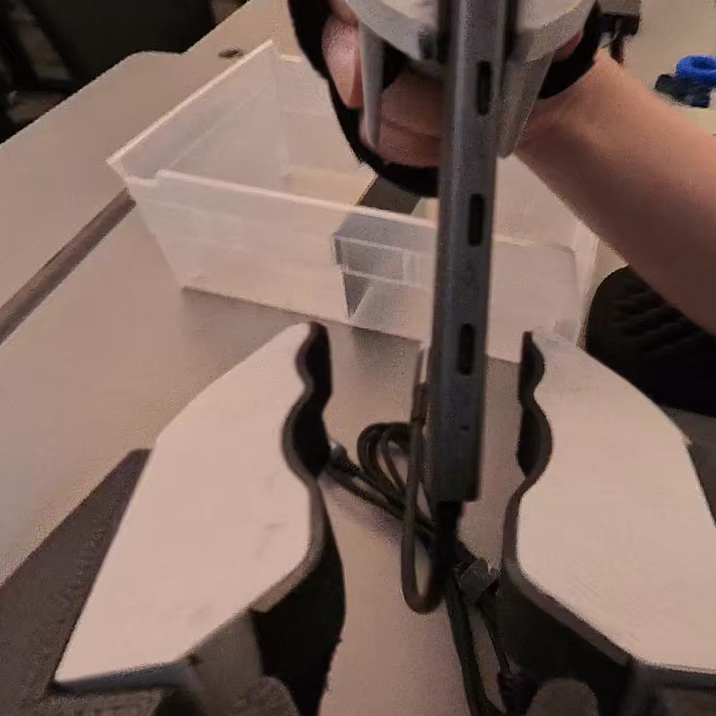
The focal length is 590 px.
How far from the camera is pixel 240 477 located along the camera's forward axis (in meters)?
0.089

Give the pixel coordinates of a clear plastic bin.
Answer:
[248,200]

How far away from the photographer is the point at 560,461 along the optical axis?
0.280 ft

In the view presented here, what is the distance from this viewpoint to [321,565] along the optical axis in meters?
0.074

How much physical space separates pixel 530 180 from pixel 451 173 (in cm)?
41.7

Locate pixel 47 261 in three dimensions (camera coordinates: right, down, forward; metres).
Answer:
(-0.229, -0.072, 0.485)

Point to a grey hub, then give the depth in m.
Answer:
[461,200], 0.094 m

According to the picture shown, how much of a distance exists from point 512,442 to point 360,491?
0.315 ft

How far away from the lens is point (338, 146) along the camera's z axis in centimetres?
53.7

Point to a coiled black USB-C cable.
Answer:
[386, 453]

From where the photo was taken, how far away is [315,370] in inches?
4.58

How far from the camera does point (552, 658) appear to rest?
6.7 centimetres

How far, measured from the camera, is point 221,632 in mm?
67

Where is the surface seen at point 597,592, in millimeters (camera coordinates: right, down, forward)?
(29, 28, 66)

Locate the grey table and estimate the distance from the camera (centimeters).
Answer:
[41, 400], 38.7 centimeters

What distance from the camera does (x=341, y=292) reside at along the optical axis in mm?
393
